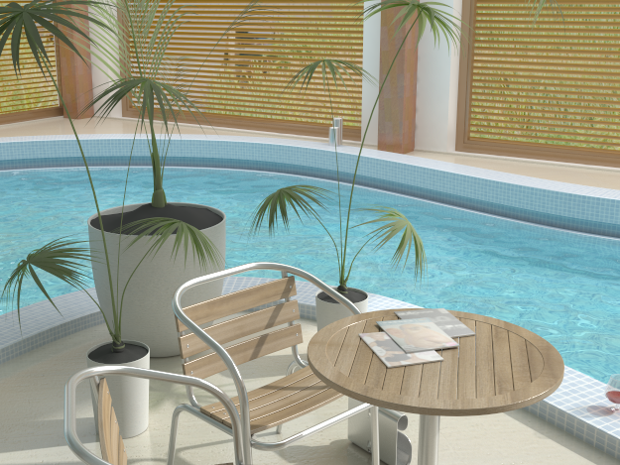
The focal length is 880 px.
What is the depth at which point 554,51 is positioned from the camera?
914 cm

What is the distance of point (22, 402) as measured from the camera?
147 inches

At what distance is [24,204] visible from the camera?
8.29 metres

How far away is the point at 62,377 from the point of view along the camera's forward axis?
3.97 meters

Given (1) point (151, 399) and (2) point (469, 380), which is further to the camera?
(1) point (151, 399)

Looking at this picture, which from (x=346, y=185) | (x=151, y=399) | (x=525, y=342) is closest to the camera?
(x=525, y=342)

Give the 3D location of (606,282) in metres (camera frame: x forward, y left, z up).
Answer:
(6.17, -2.05, -0.34)

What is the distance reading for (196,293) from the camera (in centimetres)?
407

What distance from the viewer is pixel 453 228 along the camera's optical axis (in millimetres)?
7531

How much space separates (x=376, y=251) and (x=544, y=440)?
348 centimetres

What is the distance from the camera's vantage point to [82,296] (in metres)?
4.78

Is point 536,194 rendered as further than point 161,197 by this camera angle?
Yes

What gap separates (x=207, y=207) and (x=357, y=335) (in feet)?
6.58

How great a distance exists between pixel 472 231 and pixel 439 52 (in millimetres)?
2648

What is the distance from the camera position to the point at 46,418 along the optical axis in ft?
11.8

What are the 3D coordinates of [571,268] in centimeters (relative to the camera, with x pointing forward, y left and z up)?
(648, -190, -26)

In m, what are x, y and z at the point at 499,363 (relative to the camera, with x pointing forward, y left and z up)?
(2.40, -0.51, -0.35)

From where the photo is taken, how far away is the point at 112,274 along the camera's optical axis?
13.1ft

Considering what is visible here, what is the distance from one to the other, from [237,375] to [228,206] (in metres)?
5.66

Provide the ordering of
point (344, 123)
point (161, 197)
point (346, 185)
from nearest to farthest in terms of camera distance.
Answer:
point (161, 197) → point (346, 185) → point (344, 123)

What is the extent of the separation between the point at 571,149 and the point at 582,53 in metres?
0.98

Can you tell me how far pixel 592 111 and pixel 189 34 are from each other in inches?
322

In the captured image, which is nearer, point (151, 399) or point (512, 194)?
point (151, 399)
